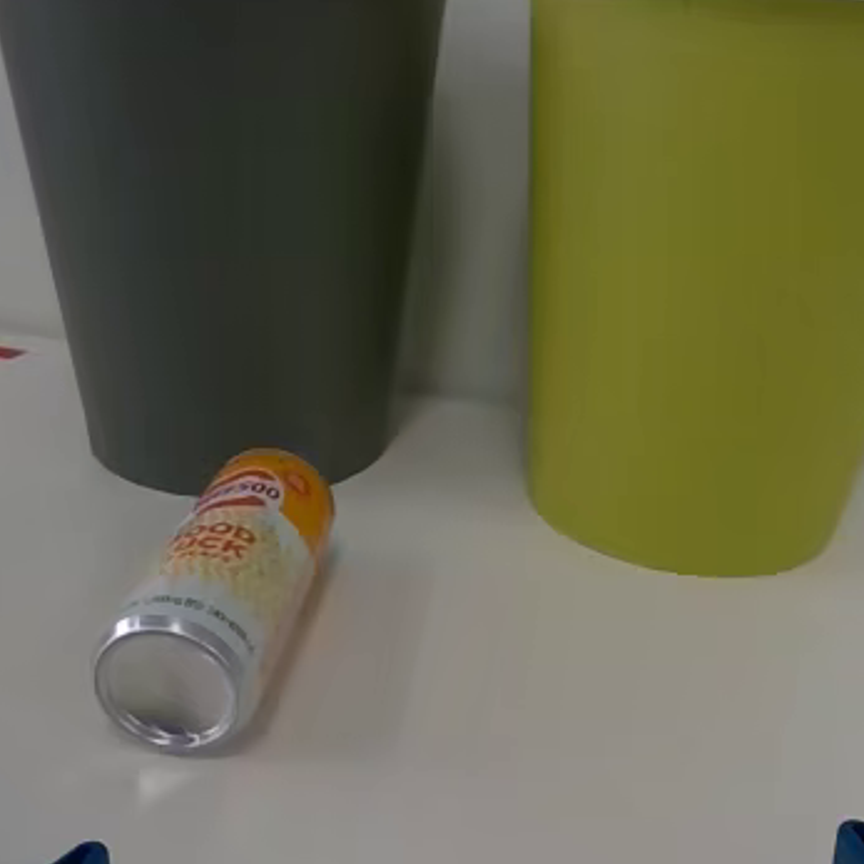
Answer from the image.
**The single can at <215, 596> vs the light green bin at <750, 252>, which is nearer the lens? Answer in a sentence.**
Between the single can at <215, 596> and the light green bin at <750, 252>, the lens is nearest to the single can.

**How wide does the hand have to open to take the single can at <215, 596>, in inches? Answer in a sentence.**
Edge to edge, the single can at <215, 596> spans 2 in.

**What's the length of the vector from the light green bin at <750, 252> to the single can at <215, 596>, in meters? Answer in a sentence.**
The estimated distance from the single can at <215, 596> to the light green bin at <750, 252> is 0.23 m.

